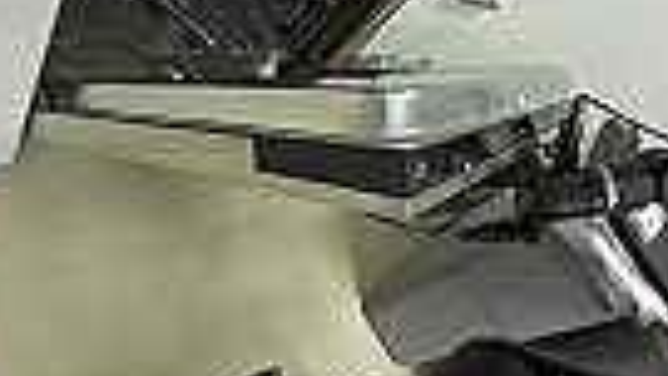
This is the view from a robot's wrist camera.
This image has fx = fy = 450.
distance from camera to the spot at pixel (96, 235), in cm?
About 88.8 cm from the camera.
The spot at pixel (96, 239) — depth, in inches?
The spot at pixel (96, 239) sits about 34.8 in away.
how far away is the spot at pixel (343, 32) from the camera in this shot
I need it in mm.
That's 987 mm.
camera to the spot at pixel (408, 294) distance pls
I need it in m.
That's 1.135 m.
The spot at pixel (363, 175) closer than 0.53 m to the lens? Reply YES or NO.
YES.
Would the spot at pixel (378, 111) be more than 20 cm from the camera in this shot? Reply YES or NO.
YES.
